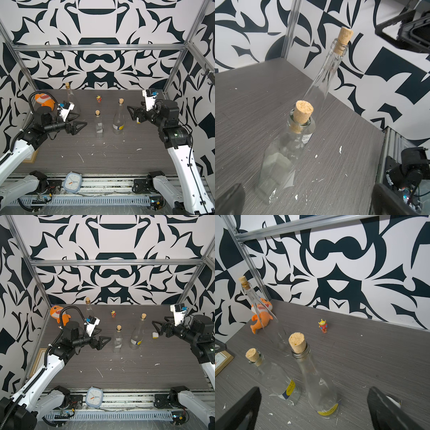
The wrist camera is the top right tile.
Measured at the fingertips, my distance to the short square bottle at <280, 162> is four inches.
